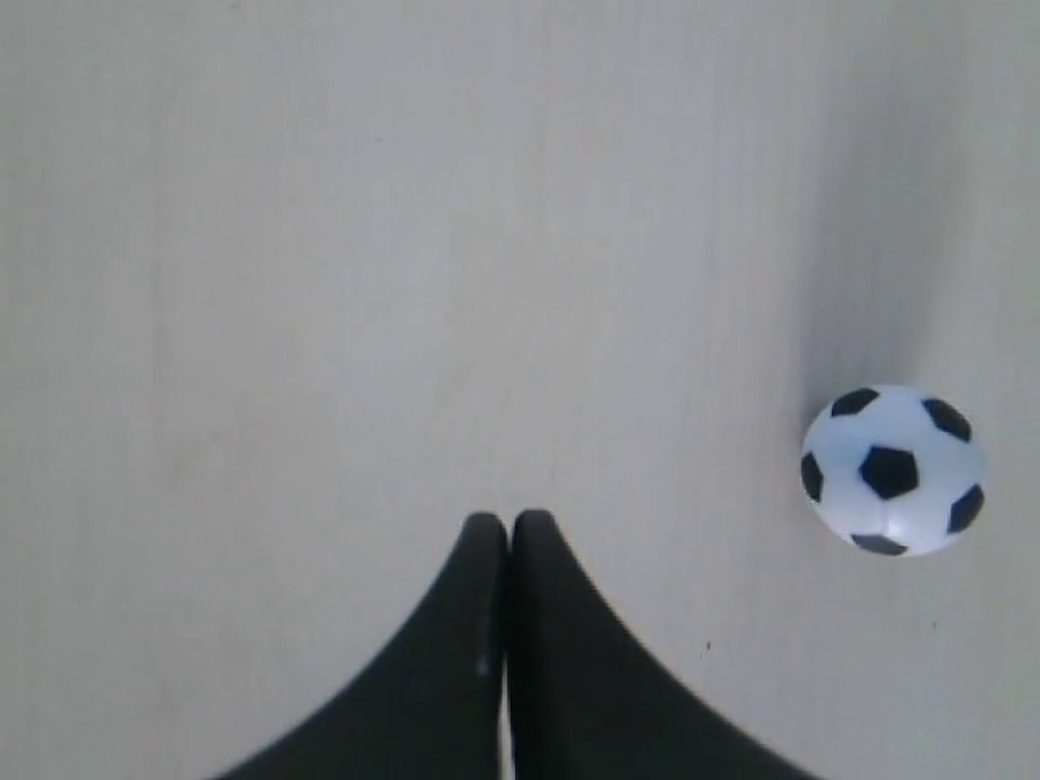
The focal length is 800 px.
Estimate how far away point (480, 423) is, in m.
0.17
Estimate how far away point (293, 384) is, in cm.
16.7
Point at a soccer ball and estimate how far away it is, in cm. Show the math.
Position in the image: (892, 468)
Opposite edges: (889, 555), (897, 385)
Size in the image = sqrt((897 - 889)**2 + (555 - 385)**2) = 170 px
True size ~ 3.3 cm
Distance = focal length * true size / size in the image = 800 * 3.3 / 170 = 15.5 cm
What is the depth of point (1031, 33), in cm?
18.6
